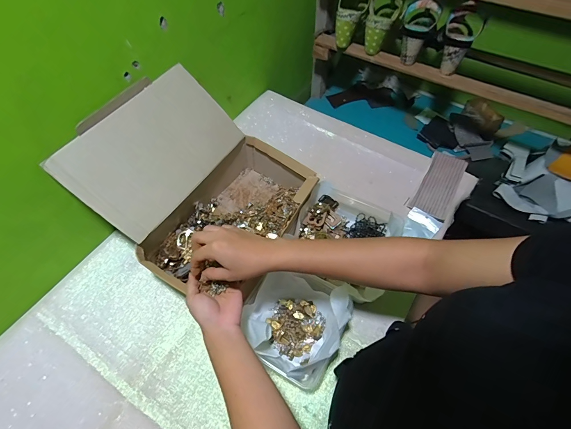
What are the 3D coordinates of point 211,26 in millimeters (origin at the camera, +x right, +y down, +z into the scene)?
(-159, -400, 643)

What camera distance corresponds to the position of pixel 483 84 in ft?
2.43

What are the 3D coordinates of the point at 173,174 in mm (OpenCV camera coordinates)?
(-224, -80, 605)

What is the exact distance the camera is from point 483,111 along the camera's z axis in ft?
3.35

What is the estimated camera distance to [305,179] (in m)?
0.63

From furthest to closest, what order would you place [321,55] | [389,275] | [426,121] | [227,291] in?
[426,121] > [321,55] > [227,291] > [389,275]

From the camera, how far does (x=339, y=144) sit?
0.80 m

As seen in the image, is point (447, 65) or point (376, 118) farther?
point (376, 118)

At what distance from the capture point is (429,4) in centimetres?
69.3

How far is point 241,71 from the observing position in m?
0.80

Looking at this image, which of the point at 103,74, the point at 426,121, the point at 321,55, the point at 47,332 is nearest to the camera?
the point at 103,74

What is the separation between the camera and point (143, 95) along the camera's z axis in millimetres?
567

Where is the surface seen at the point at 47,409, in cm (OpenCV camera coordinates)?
(-38.8, 31.8, 49.2)

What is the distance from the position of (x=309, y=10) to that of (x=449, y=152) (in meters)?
0.63

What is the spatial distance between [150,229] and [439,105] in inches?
41.90

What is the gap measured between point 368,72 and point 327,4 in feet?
1.21

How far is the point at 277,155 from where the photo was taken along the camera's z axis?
2.111 ft

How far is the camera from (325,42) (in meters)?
0.87

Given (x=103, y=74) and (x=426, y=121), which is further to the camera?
(x=426, y=121)

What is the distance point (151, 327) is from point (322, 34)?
0.87 metres

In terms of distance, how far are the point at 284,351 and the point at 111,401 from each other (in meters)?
0.29

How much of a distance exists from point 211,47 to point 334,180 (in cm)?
40.8
